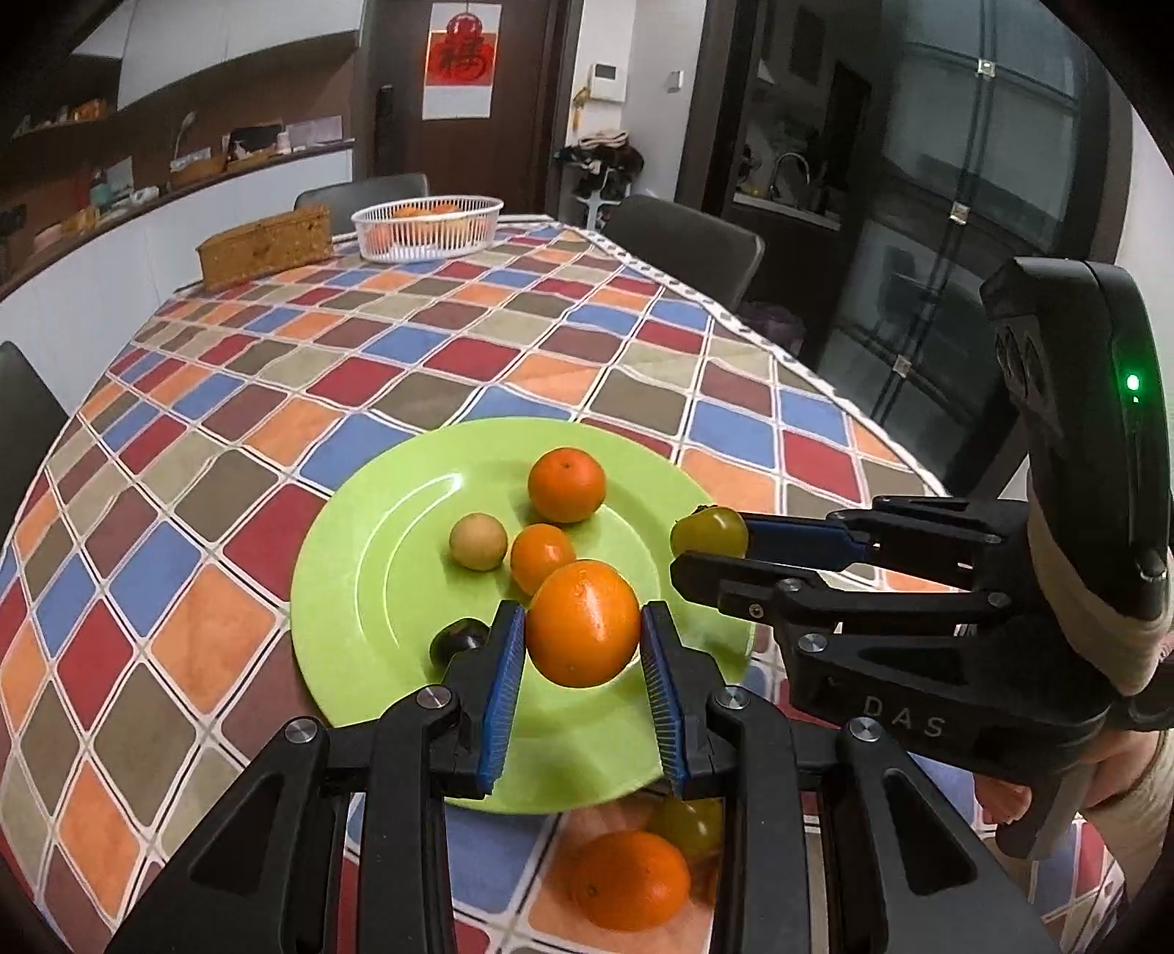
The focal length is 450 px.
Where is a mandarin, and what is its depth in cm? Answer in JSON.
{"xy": [565, 485], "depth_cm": 22.2}
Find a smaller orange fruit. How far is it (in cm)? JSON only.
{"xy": [542, 556], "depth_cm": 19.2}
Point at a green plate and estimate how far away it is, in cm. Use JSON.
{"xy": [351, 579], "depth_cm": 18.9}
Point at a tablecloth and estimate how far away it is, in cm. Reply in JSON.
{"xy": [412, 351], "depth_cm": 37.4}
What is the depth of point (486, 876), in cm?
11.9
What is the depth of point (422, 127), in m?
1.462
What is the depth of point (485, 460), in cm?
25.7
